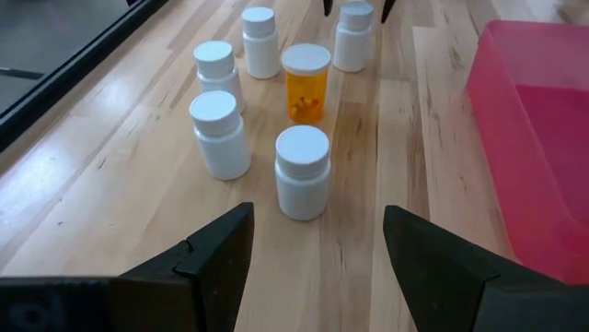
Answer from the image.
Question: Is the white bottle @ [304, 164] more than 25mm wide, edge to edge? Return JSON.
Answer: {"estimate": true}

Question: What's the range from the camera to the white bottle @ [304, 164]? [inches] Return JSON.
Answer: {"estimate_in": 7.4}

